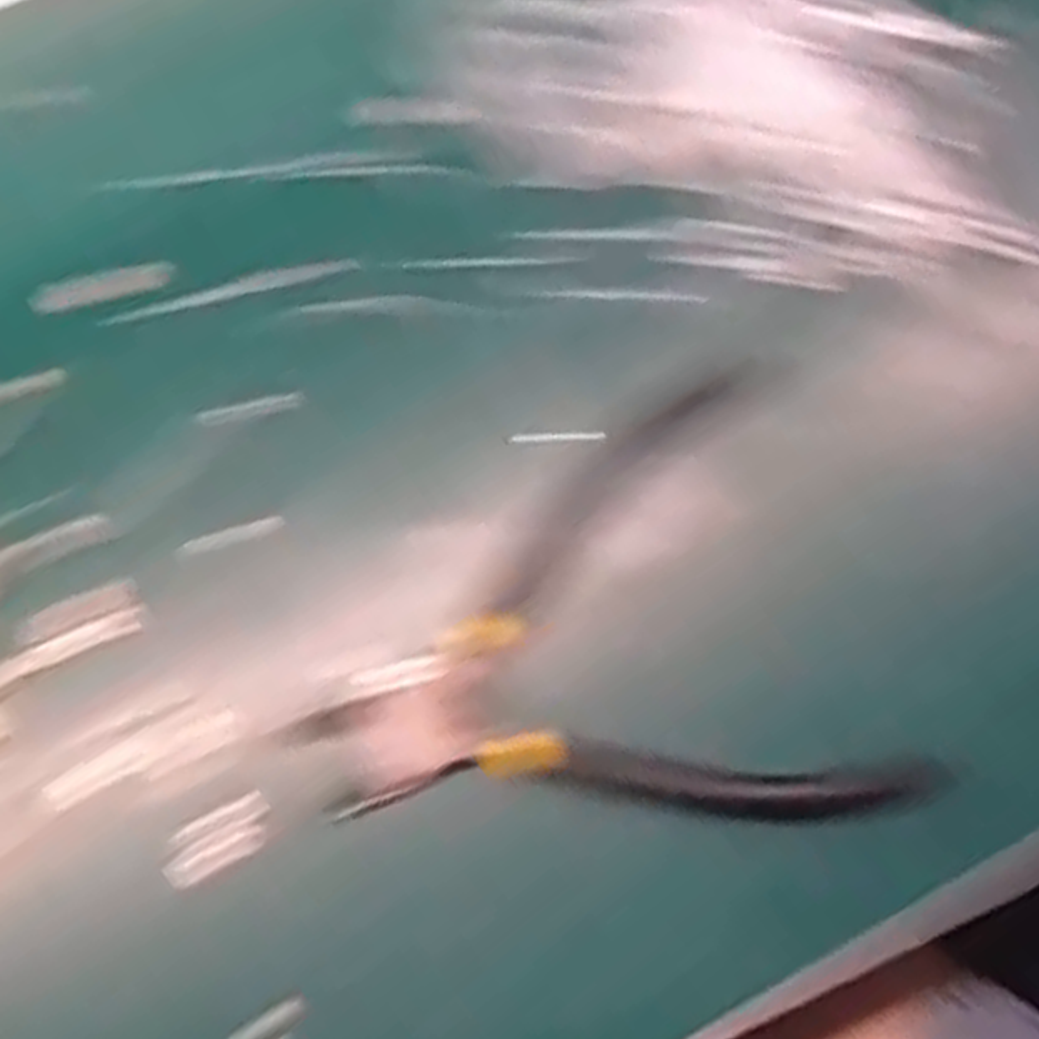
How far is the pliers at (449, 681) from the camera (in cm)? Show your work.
Edges: (285, 728), (947, 783)
True size across the line of sight: about 16.9 cm
Apparent size = sqrt((947 - 285)^2 + (783 - 728)^2) = 664 px
Focal length: about 1330 px
Distance = focal length * true size / apparent size = 1330 * 16.9 / 664 = 33.9 cm
